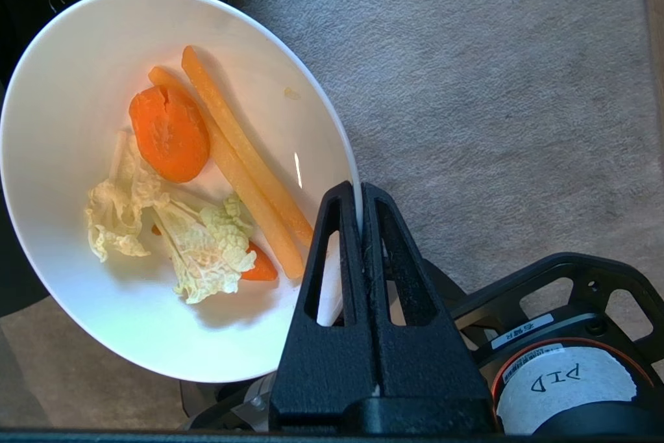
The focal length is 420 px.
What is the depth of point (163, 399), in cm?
103.4
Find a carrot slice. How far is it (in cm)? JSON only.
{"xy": [167, 122], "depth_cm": 14.9}
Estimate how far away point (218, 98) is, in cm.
14.8
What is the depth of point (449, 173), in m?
0.752
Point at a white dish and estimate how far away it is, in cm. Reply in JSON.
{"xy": [58, 126], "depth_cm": 14.4}
